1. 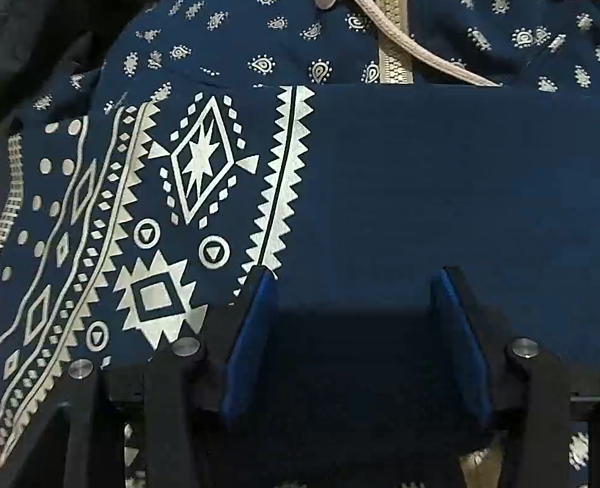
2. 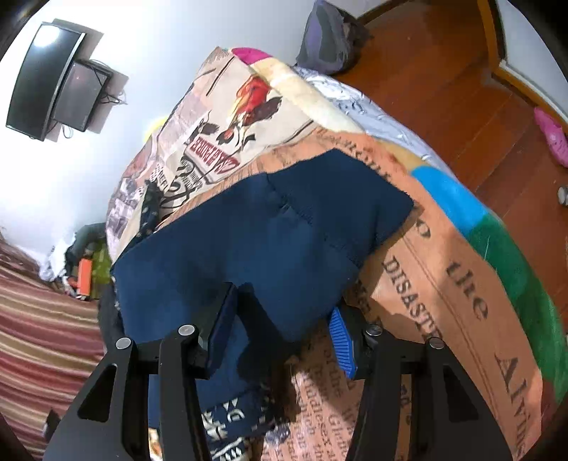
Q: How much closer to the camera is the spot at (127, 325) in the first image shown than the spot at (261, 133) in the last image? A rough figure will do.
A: 19 cm
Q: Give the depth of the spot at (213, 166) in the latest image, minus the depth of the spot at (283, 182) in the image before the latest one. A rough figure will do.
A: 23 cm
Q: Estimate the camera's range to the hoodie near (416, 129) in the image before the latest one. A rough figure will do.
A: approx. 13 cm
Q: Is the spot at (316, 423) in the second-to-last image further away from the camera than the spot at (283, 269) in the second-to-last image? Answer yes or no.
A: no
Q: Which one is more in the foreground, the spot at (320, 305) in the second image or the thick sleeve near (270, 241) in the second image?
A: the spot at (320, 305) in the second image
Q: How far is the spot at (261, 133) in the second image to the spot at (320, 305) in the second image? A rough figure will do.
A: approx. 29 cm
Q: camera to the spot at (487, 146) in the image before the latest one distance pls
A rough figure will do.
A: approx. 12 cm
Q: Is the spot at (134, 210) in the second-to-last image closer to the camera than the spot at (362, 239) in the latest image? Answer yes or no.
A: no
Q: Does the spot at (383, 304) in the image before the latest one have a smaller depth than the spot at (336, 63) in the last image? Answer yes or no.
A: yes
